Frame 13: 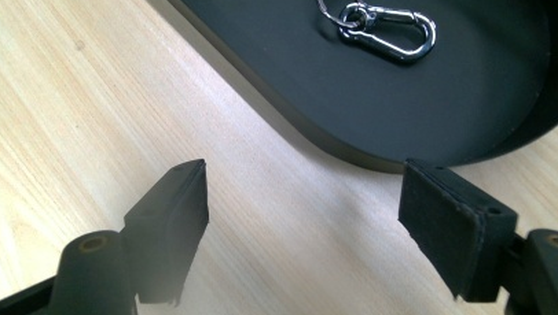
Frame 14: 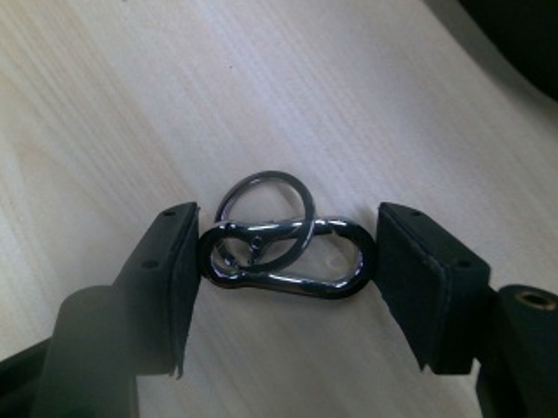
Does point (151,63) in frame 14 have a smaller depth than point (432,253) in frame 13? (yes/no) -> no
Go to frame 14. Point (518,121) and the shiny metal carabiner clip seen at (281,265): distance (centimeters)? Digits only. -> 8.6
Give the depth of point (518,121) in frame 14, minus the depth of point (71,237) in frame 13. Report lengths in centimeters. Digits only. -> -2.8
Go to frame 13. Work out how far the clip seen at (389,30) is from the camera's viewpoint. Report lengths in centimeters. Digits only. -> 15.9
